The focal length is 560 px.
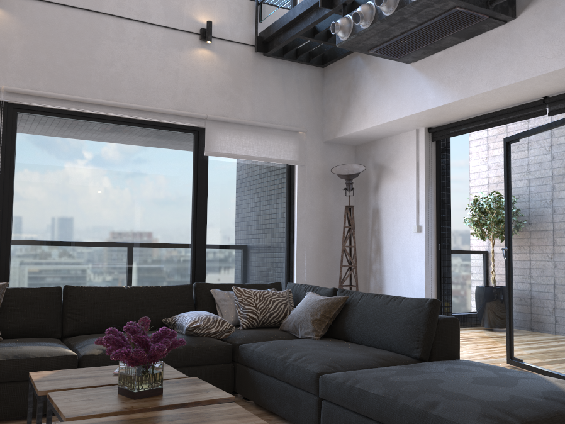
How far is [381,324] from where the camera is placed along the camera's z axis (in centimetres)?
343

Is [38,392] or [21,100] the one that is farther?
[21,100]

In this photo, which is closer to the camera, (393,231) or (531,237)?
(531,237)

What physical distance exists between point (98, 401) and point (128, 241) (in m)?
2.60

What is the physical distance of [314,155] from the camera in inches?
216

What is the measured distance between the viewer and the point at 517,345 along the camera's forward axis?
16.2 ft

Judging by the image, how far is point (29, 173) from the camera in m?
4.28

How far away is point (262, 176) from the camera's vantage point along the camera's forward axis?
528cm

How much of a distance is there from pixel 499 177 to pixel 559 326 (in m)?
3.98

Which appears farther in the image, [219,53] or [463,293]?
[463,293]

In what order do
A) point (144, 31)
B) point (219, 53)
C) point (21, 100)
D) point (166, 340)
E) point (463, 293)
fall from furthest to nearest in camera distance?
point (463, 293)
point (219, 53)
point (144, 31)
point (21, 100)
point (166, 340)

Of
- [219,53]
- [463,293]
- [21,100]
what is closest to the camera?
[21,100]

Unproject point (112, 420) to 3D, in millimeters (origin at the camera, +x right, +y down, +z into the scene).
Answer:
(-578, 711, 1885)

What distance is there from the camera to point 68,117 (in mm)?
4429

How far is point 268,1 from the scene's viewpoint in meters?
5.08

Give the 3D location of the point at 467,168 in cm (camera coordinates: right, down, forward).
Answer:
(1387, -323, 4209)

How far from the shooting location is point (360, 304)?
3.69 m

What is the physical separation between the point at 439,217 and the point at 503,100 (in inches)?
47.2

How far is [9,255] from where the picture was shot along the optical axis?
4.15 metres

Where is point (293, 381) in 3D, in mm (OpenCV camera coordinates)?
(58, 904, 2972)

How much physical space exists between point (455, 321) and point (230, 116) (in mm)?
2777

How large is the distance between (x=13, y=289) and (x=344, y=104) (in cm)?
322

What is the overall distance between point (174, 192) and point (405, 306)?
7.76ft
